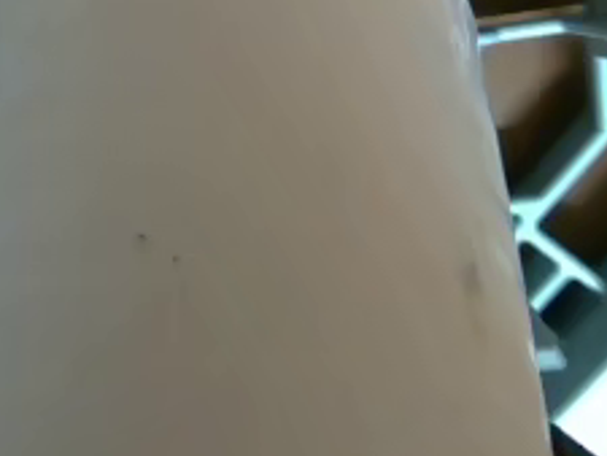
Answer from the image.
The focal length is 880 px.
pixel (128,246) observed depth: 7.0 cm
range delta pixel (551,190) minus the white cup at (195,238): 12.2 cm
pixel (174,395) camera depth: 6.6 cm
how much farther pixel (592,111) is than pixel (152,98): 11.8 cm
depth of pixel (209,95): 7.5 cm
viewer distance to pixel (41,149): 7.5 cm
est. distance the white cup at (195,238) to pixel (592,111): 14.3 cm
